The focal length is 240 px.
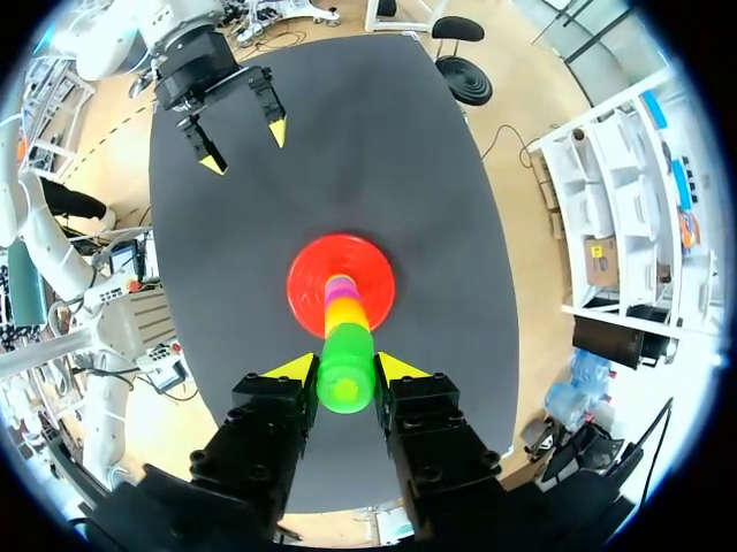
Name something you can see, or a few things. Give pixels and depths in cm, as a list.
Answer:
- green cylinder [343,390]: 10.7 cm

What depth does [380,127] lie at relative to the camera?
1.260ft

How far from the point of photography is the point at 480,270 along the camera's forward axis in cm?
40.0

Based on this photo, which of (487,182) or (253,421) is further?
(487,182)

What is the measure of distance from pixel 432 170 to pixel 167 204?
516 millimetres

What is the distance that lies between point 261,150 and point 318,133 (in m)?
0.105

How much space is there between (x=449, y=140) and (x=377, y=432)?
0.581 meters

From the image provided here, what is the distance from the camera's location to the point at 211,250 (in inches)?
15.00

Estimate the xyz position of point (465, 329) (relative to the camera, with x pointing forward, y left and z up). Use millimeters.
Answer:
(403, -202, -111)

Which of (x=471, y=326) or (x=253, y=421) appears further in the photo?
(x=471, y=326)

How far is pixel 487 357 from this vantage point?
0.405 meters

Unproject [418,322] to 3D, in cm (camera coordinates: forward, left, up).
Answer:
(39.9, -10.9, -9.2)

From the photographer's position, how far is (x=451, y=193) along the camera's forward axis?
1.292 ft

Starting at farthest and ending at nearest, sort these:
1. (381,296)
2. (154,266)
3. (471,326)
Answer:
(154,266)
(471,326)
(381,296)

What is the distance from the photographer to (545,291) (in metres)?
1.162

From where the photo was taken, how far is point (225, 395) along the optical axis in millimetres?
388

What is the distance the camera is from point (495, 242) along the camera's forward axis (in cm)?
40.0

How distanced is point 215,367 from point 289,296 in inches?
8.81
